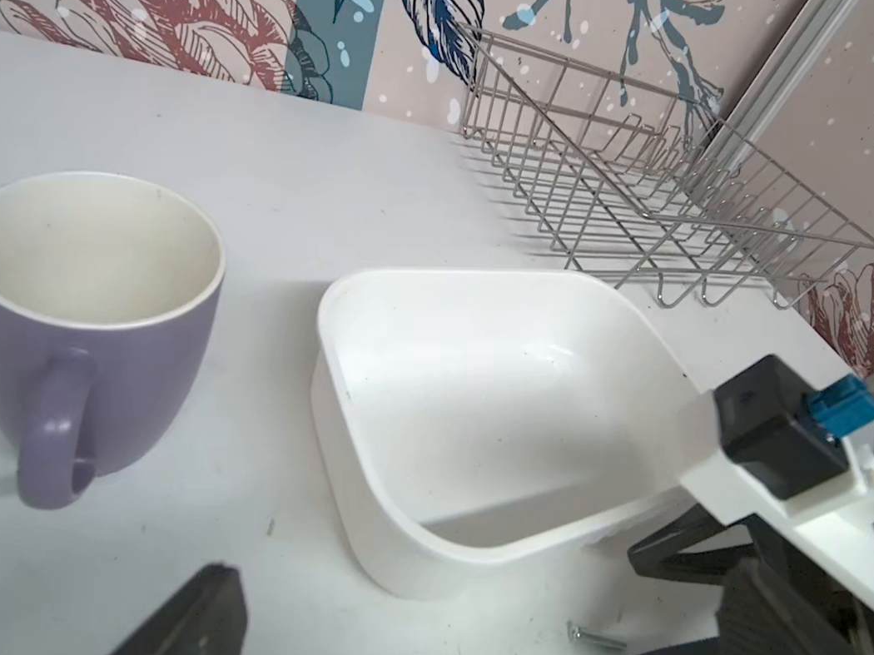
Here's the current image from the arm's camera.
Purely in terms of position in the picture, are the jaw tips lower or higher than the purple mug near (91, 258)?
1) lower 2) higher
1
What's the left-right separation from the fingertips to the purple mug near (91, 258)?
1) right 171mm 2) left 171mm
2
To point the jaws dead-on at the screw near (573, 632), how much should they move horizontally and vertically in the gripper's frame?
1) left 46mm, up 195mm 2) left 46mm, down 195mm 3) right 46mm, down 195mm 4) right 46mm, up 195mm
3
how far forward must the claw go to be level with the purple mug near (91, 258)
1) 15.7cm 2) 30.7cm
1
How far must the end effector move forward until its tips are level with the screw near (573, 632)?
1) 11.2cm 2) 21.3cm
1
